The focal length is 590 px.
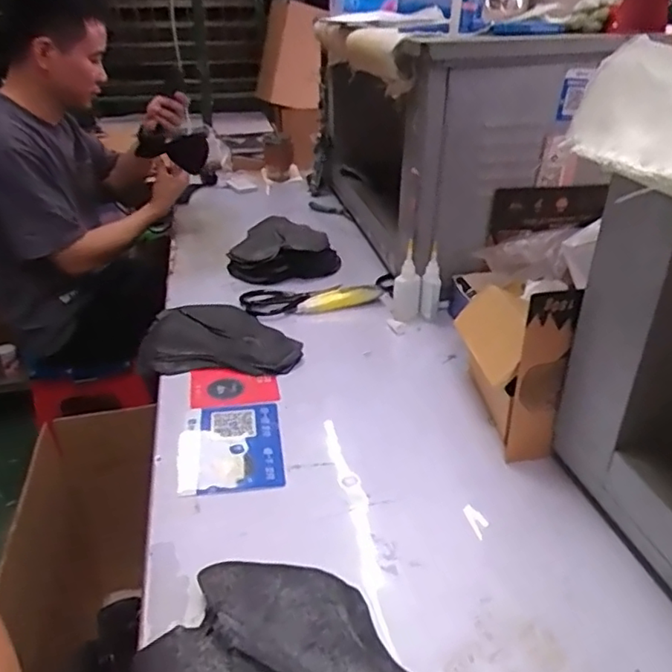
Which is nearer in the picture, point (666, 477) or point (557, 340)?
point (666, 477)

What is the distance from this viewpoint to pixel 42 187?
1267mm

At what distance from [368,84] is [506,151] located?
0.39m

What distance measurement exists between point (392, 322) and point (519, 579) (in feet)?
1.64

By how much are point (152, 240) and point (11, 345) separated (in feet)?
2.03

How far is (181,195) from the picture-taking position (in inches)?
58.62

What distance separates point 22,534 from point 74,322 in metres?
0.50

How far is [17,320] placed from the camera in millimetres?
1480

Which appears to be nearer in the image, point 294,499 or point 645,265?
point 645,265

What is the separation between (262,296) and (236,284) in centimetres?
9.9

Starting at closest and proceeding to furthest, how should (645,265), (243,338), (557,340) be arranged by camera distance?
1. (645,265)
2. (557,340)
3. (243,338)

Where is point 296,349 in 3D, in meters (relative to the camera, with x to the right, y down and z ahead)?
(-0.059, 0.021, 0.889)

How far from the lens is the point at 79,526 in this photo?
126.4 centimetres

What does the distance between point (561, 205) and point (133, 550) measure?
1.11 m

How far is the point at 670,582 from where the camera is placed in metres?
0.53

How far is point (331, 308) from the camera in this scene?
3.381ft

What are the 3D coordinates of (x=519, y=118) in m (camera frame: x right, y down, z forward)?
(0.272, -0.322, 0.869)

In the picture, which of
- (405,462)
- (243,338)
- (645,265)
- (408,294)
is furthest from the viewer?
(408,294)

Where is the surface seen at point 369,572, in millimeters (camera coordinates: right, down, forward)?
(32, 225, 559)

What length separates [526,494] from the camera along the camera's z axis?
0.66 metres

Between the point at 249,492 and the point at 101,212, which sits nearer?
the point at 249,492

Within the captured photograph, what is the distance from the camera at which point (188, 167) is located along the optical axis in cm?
150.0

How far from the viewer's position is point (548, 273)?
3.072 feet
